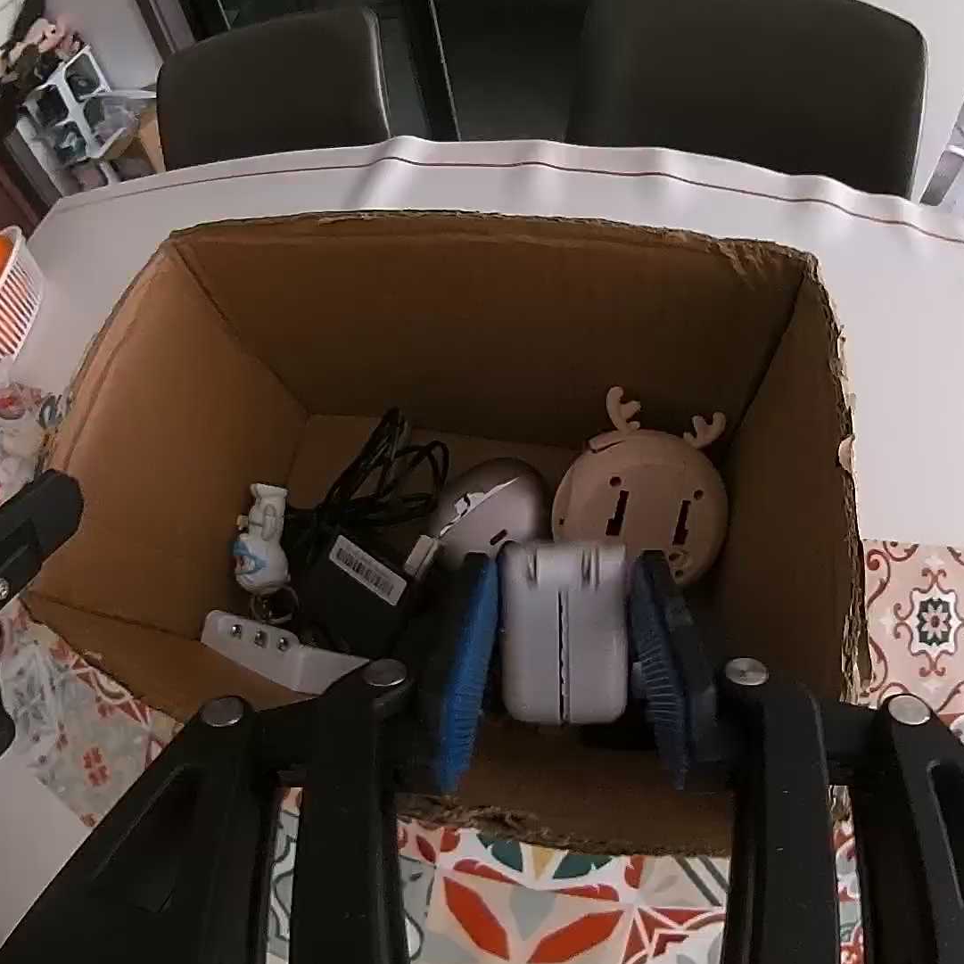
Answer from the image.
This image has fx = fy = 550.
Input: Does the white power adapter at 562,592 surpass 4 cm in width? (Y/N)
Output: N
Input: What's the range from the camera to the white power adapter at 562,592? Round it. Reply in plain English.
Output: The range from the camera to the white power adapter at 562,592 is 11 cm.
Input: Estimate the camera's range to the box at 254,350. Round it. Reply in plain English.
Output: Looking through the camera, the box at 254,350 is about 23 cm away.
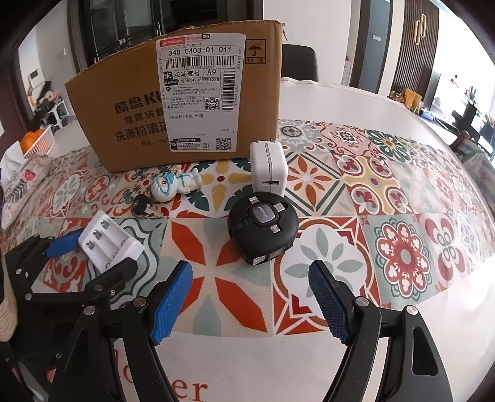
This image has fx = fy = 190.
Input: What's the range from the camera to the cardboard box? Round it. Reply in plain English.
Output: The range from the camera to the cardboard box is 11 cm.
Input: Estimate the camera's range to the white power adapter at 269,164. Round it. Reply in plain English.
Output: Looking through the camera, the white power adapter at 269,164 is about 14 cm away.
